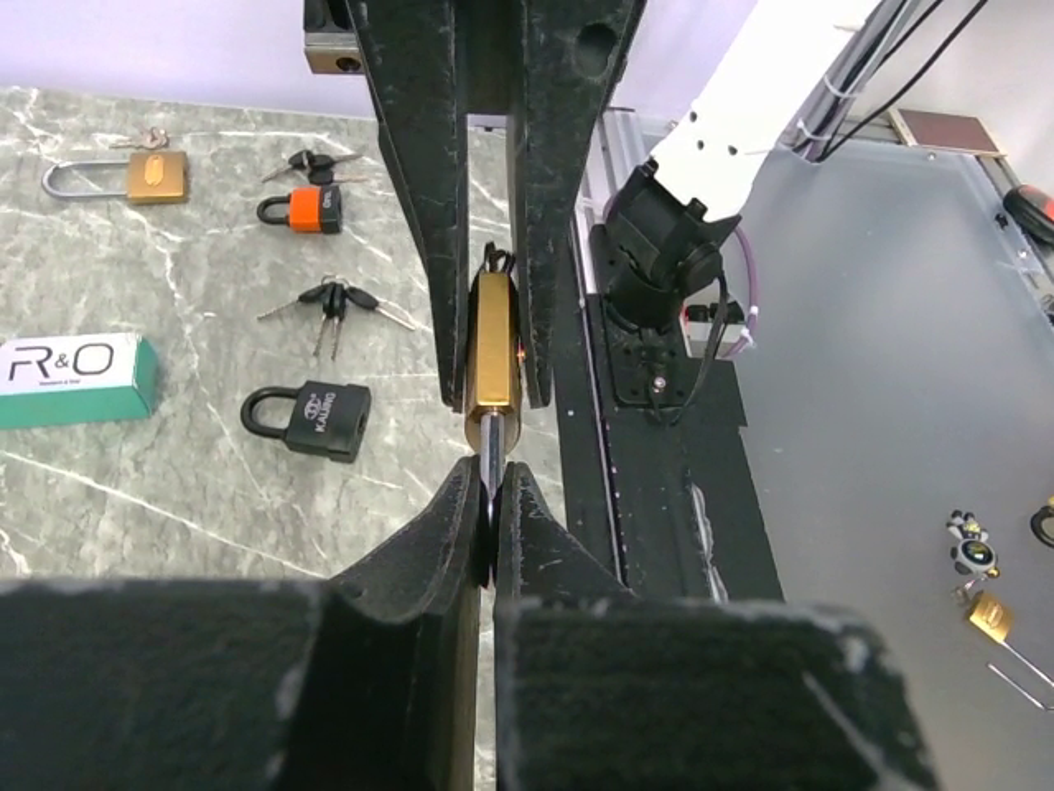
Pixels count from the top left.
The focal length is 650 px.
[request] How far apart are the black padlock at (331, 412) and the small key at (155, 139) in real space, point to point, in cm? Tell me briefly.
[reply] Roughly 35.9 cm.
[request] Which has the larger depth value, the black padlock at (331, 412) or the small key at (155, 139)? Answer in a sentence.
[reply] The small key is deeper.
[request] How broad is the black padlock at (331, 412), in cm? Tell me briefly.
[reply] About 5.2 cm, judging by the image.
